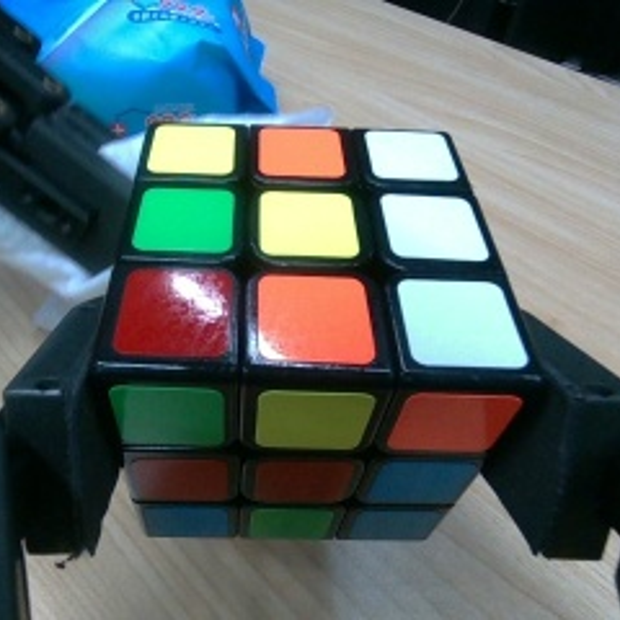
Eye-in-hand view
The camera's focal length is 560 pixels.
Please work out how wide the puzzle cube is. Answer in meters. 0.057
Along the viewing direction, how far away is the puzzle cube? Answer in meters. 0.074
